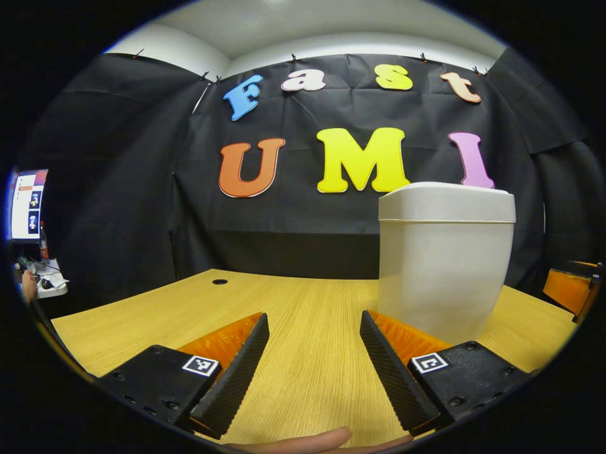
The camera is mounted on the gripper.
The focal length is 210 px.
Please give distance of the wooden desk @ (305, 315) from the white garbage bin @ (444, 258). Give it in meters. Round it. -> About 0.32 meters.
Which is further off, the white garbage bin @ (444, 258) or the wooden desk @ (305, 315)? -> The wooden desk.
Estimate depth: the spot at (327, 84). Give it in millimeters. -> About 695 millimeters.
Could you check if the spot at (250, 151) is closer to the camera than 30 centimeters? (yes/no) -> No.
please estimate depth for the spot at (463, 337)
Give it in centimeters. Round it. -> About 19 centimeters.
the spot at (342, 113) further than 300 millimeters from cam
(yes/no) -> Yes.
